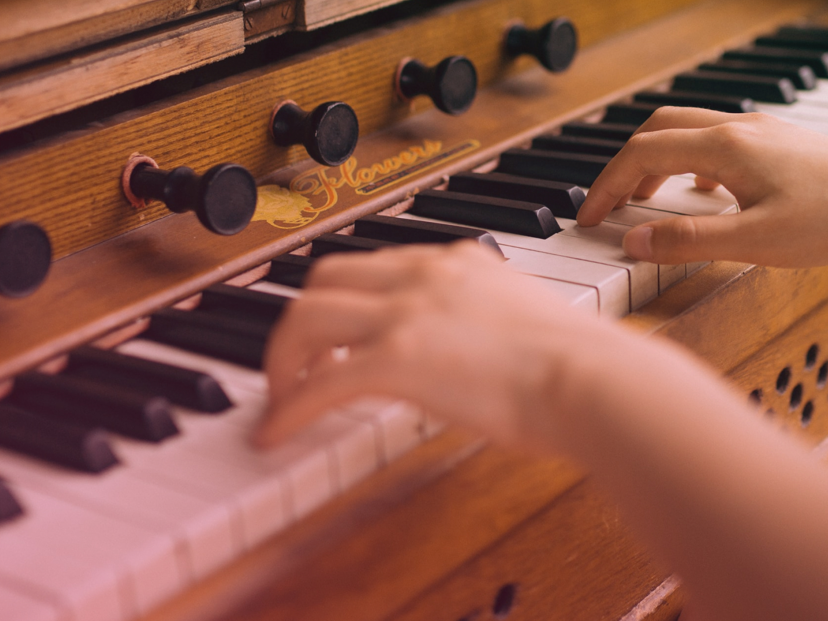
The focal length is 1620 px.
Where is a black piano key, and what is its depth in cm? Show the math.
Pixel: (94, 405)
Opposite edges: (12, 385), (176, 426)
Size in the image = sqrt((176 - 12)^2 + (426 - 385)^2) = 169 px
Physical size ≈ 7.3 cm
Distance = focal length * physical size / size in the image = 1620 * 7.3 / 169 = 70.0 cm
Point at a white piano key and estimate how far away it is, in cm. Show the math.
Pixel: (341, 444)
Opposite edges: (132, 339), (373, 469)
Size in the image = sqrt((373 - 132)^2 + (469 - 339)^2) = 274 px
Physical size ≈ 11.7 cm
Distance = focal length * physical size / size in the image = 1620 * 11.7 / 274 = 69.2 cm
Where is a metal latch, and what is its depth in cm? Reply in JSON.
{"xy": [273, 0], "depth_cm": 89.1}
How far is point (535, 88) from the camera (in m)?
1.065
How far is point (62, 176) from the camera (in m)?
0.801
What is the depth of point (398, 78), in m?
0.982
